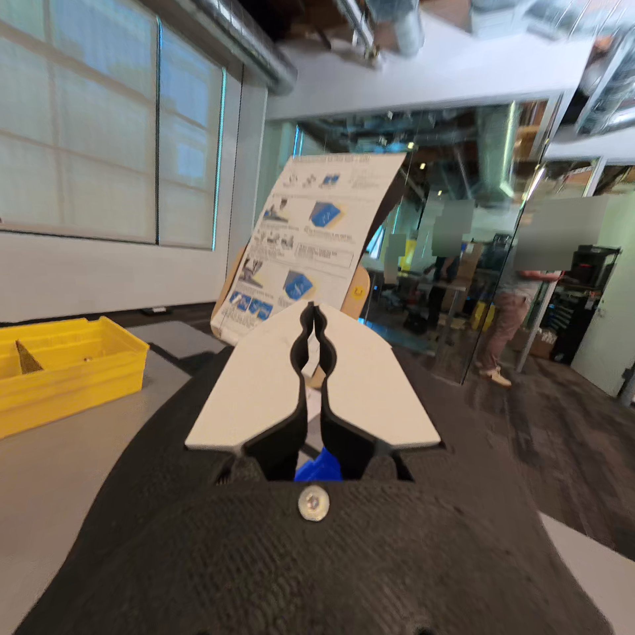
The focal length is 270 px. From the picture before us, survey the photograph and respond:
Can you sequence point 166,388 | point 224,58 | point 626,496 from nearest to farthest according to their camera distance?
point 166,388
point 626,496
point 224,58

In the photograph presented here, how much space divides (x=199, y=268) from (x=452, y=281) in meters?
3.15

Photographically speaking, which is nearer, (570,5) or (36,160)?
(570,5)

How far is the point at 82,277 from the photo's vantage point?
247.4 centimetres

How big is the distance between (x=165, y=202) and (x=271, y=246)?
3062 mm

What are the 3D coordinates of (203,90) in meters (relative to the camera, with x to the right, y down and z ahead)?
(-1.264, -2.512, 2.948)

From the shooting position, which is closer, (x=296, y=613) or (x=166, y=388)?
(x=296, y=613)

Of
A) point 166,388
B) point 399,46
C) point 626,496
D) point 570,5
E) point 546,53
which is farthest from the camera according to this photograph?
point 399,46

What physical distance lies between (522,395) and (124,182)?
4.40 m

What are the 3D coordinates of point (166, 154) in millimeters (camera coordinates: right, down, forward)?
(-1603, -1722, 2823)

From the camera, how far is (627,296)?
10.199 feet

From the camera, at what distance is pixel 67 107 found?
214.6 cm

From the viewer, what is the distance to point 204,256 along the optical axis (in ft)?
11.34

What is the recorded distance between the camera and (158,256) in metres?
2.98

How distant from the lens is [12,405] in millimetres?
391

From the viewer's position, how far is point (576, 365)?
3690mm

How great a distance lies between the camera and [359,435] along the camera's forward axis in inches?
2.63

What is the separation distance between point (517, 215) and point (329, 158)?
4.09 m

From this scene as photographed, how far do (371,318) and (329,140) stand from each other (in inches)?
125.19

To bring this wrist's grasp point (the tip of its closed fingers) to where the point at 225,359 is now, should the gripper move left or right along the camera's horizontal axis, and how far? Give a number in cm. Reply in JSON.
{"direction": "left", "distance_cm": 3.0}

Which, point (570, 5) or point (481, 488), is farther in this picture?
point (570, 5)

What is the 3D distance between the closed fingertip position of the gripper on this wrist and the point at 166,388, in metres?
0.57

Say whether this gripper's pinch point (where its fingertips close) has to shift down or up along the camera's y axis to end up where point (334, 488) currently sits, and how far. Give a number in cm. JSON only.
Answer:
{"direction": "down", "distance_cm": 4.0}

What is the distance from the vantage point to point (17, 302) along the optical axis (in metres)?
2.17

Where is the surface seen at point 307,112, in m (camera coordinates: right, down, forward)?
(-0.111, -2.250, 2.925)

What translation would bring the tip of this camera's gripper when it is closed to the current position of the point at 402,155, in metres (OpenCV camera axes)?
(0.155, -0.285, 0.333)

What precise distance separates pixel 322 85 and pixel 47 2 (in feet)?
7.19
